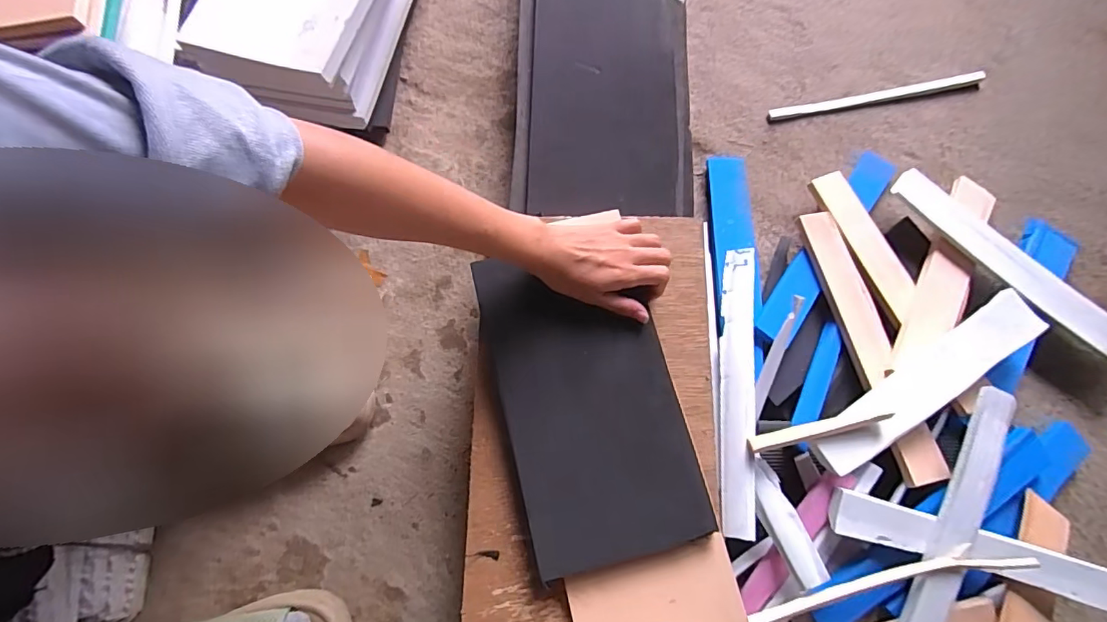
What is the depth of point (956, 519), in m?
0.411
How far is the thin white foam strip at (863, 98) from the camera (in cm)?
61.8
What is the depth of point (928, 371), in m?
0.465
